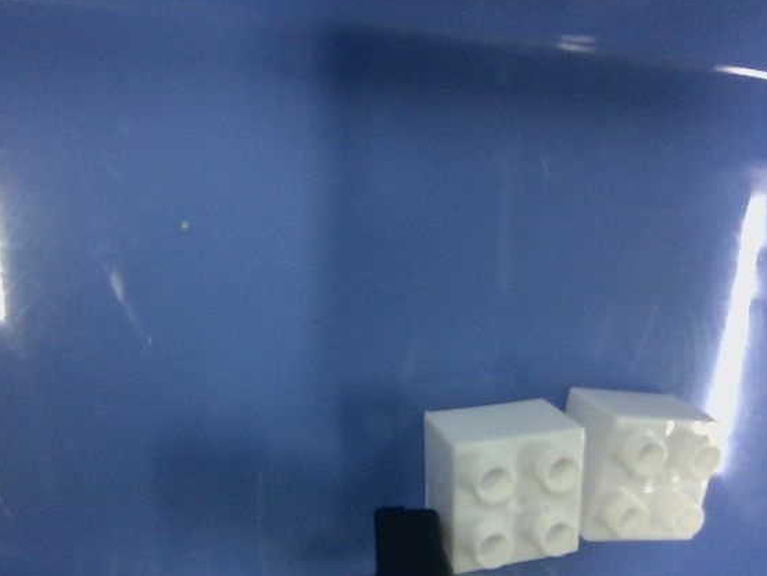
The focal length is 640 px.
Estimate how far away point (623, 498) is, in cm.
15.3
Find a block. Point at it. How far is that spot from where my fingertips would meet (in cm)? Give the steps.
Where the fingertips would meet: at (404, 549), depth ≈ 16.0 cm
Block: at (504, 462), depth ≈ 14.4 cm
Forward = object depth − fingertip depth = 14.4 − 16.0 = -1.6 cm
Right of the fingertips ≈ 2.1 cm
Down from the fingertips ≈ -2.5 cm
Distance = √(forward² + right² + down²) = √((-1.6)² + 2.1² + (-2.5)²) = 3.6 cm
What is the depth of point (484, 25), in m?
0.138
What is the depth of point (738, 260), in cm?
17.1
